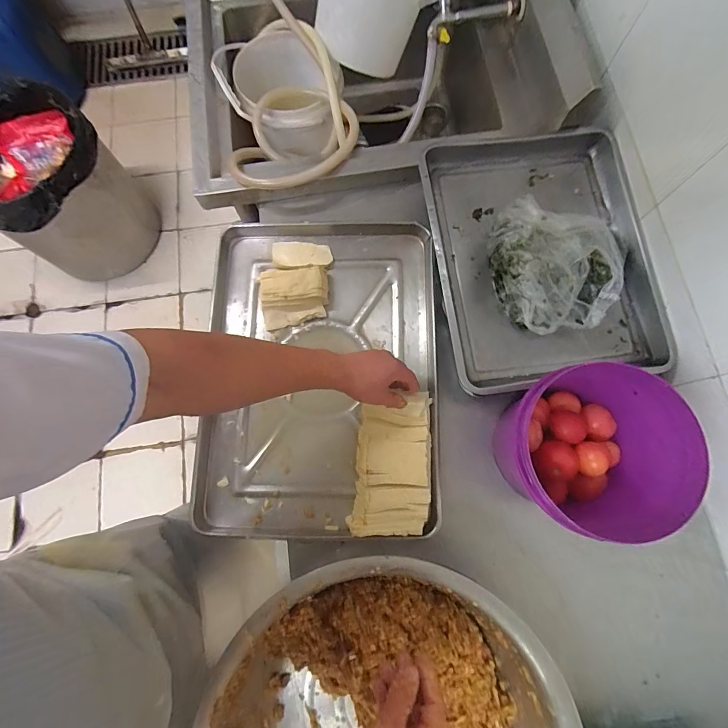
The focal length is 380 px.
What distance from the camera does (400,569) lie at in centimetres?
50.4

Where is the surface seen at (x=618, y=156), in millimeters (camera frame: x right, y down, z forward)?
(482, -394, 723)

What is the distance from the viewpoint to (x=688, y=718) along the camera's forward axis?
0.574 meters

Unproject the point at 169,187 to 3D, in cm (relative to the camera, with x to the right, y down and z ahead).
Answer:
(-80.0, -72.6, 157.0)

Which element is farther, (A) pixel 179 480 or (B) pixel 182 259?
(B) pixel 182 259

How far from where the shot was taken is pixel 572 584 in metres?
0.620

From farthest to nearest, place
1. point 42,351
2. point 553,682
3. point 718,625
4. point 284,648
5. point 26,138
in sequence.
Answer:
point 26,138, point 718,625, point 284,648, point 553,682, point 42,351

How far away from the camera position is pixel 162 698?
0.415 metres

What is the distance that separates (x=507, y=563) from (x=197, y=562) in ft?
1.811

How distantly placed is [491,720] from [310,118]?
44.85 inches

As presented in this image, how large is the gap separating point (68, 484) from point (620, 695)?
157.2 cm

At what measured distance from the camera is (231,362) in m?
0.444

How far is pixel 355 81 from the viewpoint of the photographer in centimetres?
101.0

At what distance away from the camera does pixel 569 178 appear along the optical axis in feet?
2.433

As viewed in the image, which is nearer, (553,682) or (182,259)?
(553,682)

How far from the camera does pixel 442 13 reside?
2.580 feet

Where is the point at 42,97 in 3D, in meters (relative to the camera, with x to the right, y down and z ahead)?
(-0.952, -0.788, 1.130)

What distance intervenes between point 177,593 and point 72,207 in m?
1.127

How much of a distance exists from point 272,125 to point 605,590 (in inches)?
43.37

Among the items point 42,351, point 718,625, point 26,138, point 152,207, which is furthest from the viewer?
point 152,207

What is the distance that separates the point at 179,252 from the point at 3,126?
0.581 metres

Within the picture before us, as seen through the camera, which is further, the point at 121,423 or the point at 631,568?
the point at 631,568

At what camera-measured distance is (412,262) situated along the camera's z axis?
73.1 centimetres
